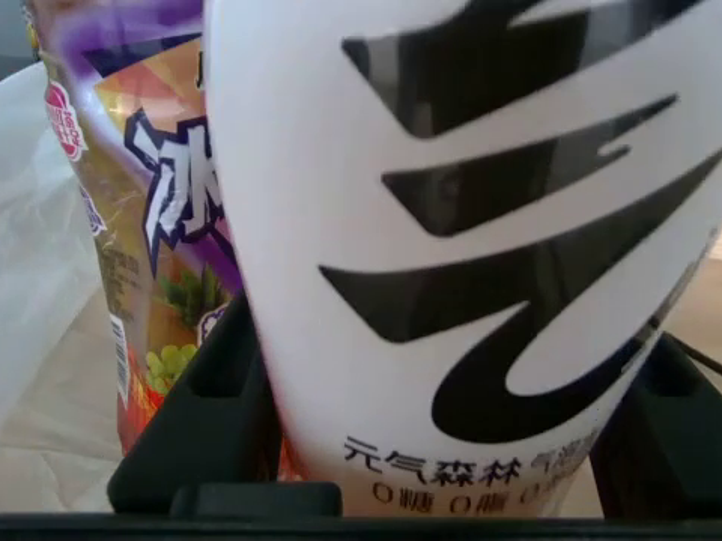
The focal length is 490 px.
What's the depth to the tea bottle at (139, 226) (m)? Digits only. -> 0.13
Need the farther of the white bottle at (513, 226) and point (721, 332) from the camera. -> point (721, 332)
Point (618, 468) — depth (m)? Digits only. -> 0.08
